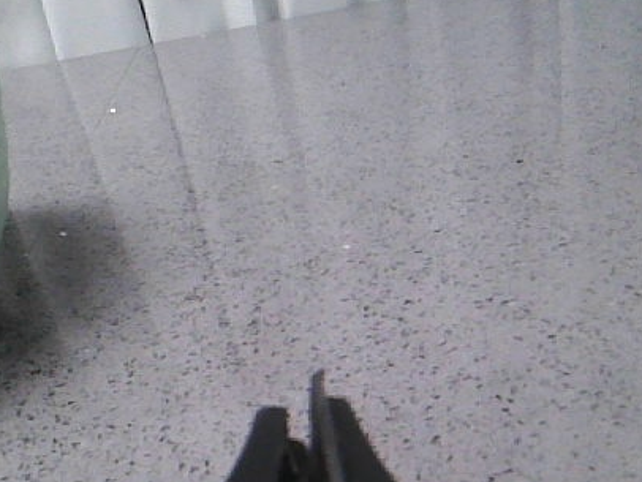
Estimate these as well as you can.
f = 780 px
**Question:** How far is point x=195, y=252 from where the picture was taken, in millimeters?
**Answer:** 346 mm.

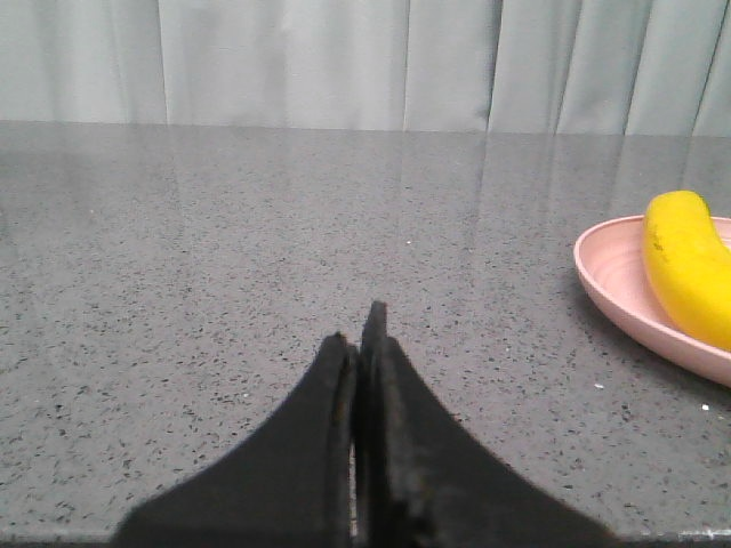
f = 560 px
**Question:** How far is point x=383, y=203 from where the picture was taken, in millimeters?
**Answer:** 483 mm.

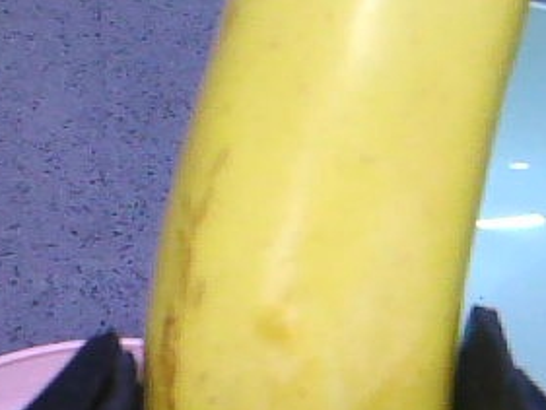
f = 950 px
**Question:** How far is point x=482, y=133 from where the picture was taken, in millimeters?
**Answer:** 108 mm.

